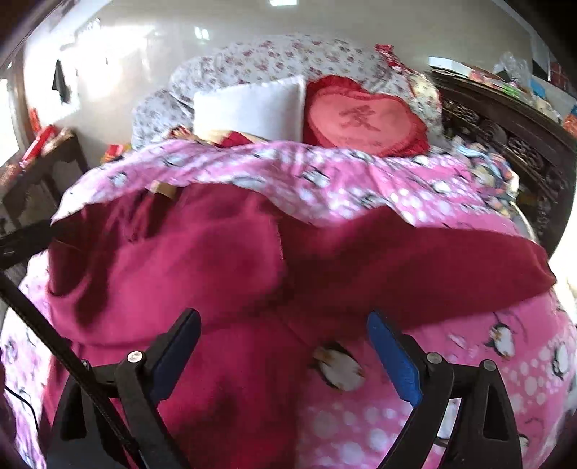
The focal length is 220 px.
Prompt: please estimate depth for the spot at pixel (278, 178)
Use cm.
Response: About 30.8 cm from the camera.

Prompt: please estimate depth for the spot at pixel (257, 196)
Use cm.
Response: About 24.6 cm from the camera.

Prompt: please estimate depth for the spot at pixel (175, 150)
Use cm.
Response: About 41.1 cm from the camera.

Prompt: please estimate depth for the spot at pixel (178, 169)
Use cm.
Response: About 37.0 cm from the camera.

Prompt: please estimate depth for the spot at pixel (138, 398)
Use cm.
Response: About 4.5 cm from the camera.

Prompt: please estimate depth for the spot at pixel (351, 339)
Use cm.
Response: About 15.9 cm from the camera.

